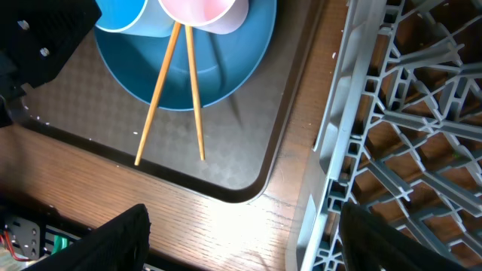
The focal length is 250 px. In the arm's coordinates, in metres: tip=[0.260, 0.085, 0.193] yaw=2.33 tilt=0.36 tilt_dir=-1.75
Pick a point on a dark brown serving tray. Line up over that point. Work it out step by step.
Dark brown serving tray: pixel (80, 110)
Spot straight below the gripper: (276, 141)
Error right in the image ~ -0.277 m
Error up in the image ~ 0.032 m
Image right, in the arm's axes = (cos(yaw), sin(yaw)) = (cos(2.33), sin(2.33)) = (-0.688, 0.725)
Image up, in the arm's axes = (-sin(yaw), cos(yaw)) = (-0.725, -0.688)
Move = error right * image right + error up * image up = -0.277 * (-0.688, 0.725) + 0.032 * (-0.725, -0.688) = (0.167, -0.223) m
New position = tip + move = (0.260, 0.085) + (0.167, -0.223) = (0.427, -0.138) m
Length of the move = sqrt(0.167**2 + (-0.223)**2) = 0.279 m
Lined up before moving (within 0.02 m)? 0.279 >= 0.02, so no
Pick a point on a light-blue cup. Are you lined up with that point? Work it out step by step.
Light-blue cup: pixel (146, 23)
Spot straight below the gripper: (276, 141)
Error right in the image ~ -0.119 m
Error up in the image ~ 0.119 m
Image right, in the arm's axes = (cos(yaw), sin(yaw)) = (cos(2.33), sin(2.33)) = (-0.688, 0.725)
Image up, in the arm's axes = (-sin(yaw), cos(yaw)) = (-0.725, -0.688)
Move = error right * image right + error up * image up = -0.119 * (-0.688, 0.725) + 0.119 * (-0.725, -0.688) = (-0.004, -0.168) m
New position = tip + move = (0.260, 0.085) + (-0.004, -0.168) = (0.256, -0.083) m
Length of the move = sqrt((-0.004)**2 + (-0.168)**2) = 0.168 m
Lined up (within 0.02 m)? 0.168 >= 0.02, so no
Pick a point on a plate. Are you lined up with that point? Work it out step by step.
Plate: pixel (230, 53)
Spot straight below the gripper: (276, 141)
Error right in the image ~ -0.055 m
Error up in the image ~ 0.100 m
Image right, in the arm's axes = (cos(yaw), sin(yaw)) = (cos(2.33), sin(2.33)) = (-0.688, 0.725)
Image up, in the arm's axes = (-sin(yaw), cos(yaw)) = (-0.725, -0.688)
Move = error right * image right + error up * image up = -0.055 * (-0.688, 0.725) + 0.100 * (-0.725, -0.688) = (-0.035, -0.109) m
New position = tip + move = (0.260, 0.085) + (-0.035, -0.109) = (0.225, -0.024) m
Length of the move = sqrt((-0.035)**2 + (-0.109)**2) = 0.114 m
Lined up (within 0.02 m)? 0.114 >= 0.02, so no
